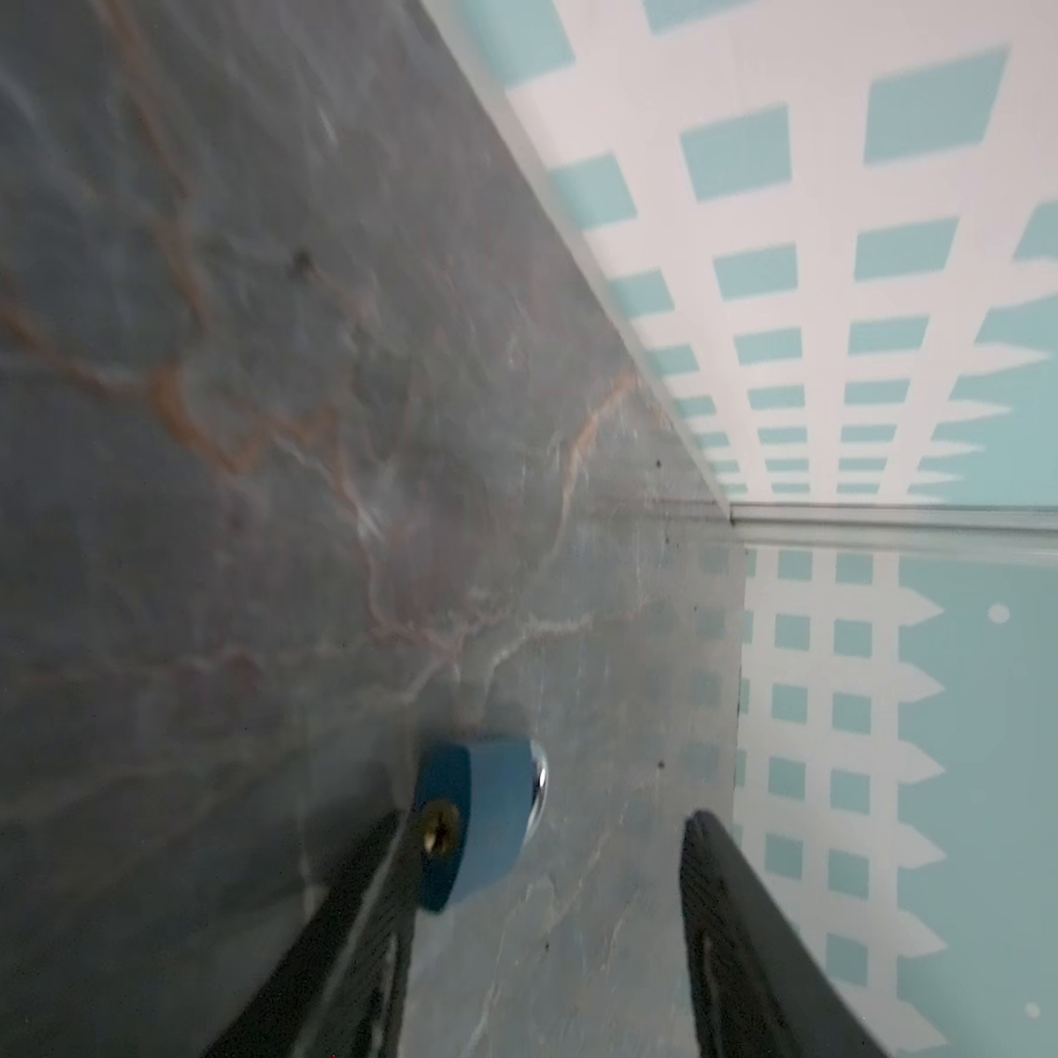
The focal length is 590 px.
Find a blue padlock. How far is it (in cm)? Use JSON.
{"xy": [483, 780], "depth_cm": 10.6}
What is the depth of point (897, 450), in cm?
39.4
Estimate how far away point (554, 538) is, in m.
0.15
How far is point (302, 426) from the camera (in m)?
0.08
